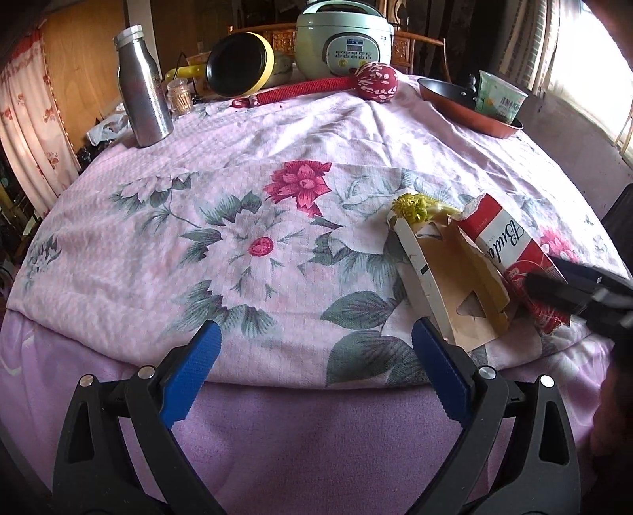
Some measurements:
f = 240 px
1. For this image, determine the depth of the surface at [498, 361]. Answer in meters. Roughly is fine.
0.11
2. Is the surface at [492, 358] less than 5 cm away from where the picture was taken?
No
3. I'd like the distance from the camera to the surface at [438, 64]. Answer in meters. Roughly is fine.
1.33
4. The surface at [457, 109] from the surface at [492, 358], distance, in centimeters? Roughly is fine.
41
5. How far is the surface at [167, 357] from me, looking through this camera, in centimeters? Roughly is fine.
7
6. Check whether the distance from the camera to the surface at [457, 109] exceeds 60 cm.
No
